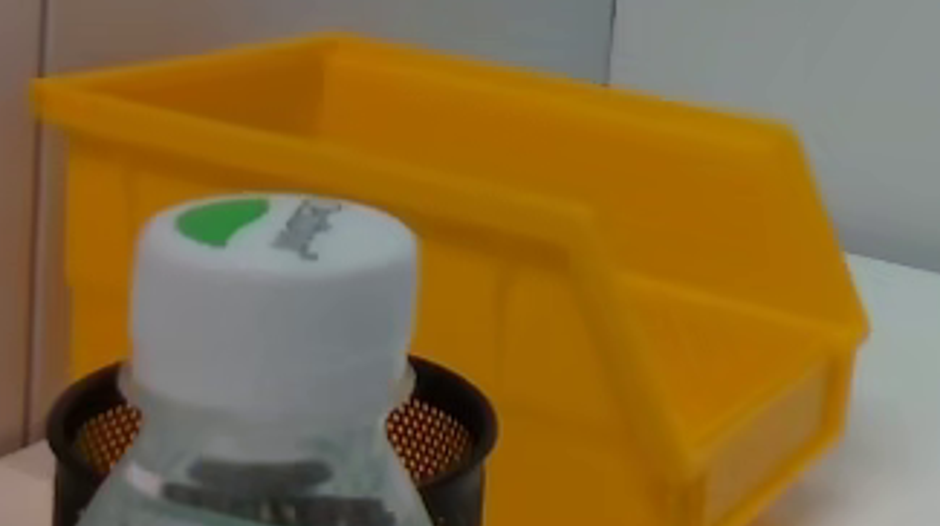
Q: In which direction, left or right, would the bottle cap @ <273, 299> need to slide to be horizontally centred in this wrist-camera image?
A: right
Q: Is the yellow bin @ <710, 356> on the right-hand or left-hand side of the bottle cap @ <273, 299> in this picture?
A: right
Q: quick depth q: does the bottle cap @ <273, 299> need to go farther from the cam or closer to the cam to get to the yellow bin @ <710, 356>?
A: farther
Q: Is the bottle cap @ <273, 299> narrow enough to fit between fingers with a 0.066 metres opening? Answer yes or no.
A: Yes.
